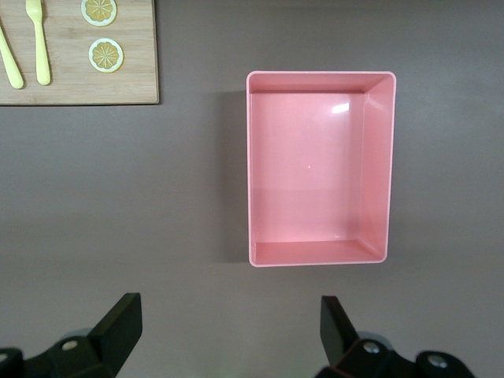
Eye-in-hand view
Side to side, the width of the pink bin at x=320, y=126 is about 25.4 centimeters.
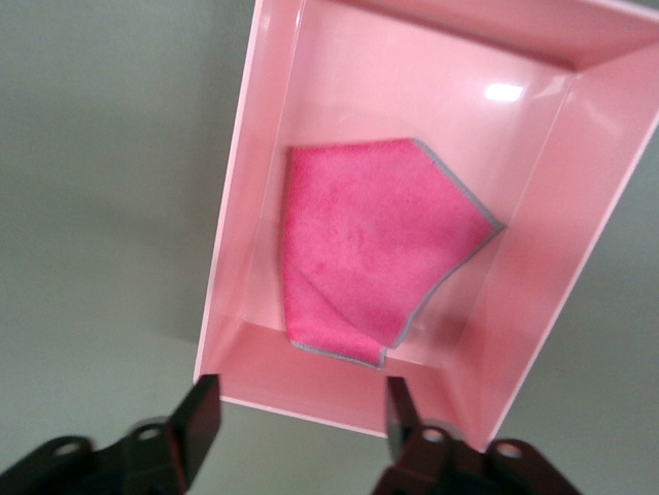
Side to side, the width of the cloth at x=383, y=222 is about 20.4 centimeters.
